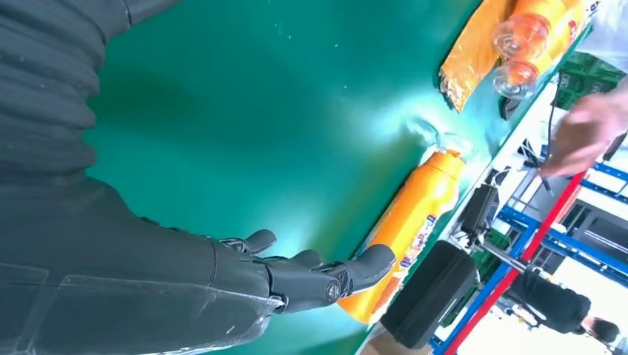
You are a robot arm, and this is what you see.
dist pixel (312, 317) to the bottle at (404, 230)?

roughly 0.206 m

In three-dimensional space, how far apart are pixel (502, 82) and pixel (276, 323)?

approx 0.473 m

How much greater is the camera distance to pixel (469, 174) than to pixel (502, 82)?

Approximately 0.180 m.

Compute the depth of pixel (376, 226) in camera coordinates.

Roughly 0.459 m from the viewpoint.

